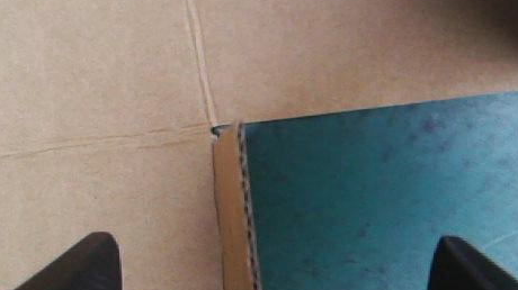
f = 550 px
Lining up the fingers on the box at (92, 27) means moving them 6 centimeters to the left and 4 centimeters up.
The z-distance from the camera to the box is 19 centimeters.
